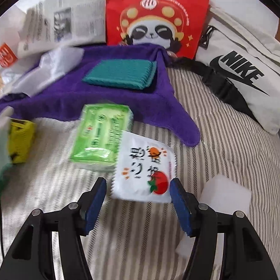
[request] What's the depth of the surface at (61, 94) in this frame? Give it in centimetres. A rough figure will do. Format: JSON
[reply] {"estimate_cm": 14}
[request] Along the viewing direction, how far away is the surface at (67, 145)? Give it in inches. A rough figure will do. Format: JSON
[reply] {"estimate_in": 6}
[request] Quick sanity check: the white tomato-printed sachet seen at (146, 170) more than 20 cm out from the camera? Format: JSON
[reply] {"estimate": false}
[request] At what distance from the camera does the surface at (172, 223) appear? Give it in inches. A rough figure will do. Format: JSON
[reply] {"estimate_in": 4}
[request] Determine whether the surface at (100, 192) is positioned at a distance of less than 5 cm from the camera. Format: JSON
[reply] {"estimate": false}
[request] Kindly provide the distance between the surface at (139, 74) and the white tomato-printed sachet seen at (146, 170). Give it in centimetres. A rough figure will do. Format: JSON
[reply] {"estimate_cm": 16}
